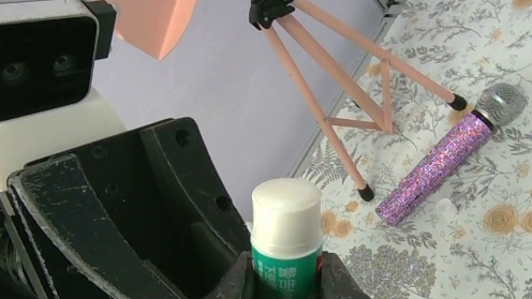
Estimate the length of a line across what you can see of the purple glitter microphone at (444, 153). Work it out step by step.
Actual size ≈ 24.3 cm
Edges: (377, 214), (519, 87)
Size in the image = √((519 − 377)² + (214 − 87)²) = 191 px
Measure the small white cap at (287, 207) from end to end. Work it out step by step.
Actual size ≈ 2.1 cm
Edges: (287, 178), (287, 258)
Size in the image = 258 − 178 = 80 px
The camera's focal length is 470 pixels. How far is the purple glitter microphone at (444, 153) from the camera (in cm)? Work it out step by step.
Distance from the camera = focal length × actual size / size in the image = 470 × 24.3 / 191 = 59.8 cm
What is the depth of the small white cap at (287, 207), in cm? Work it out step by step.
Distance from the camera = focal length × actual size / size in the image = 470 × 2.1 / 80 = 12.3 cm
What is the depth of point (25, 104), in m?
0.17
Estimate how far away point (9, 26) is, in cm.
14.4
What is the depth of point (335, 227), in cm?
73.8
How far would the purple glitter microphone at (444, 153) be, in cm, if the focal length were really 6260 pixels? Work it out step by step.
Distance from the camera = focal length × actual size / size in the image = 6260 × 24.3 / 191 = 796.4 cm
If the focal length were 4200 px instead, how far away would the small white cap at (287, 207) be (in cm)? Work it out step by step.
Distance from the camera = focal length × actual size / size in the image = 4200 × 2.1 / 80 = 110.2 cm
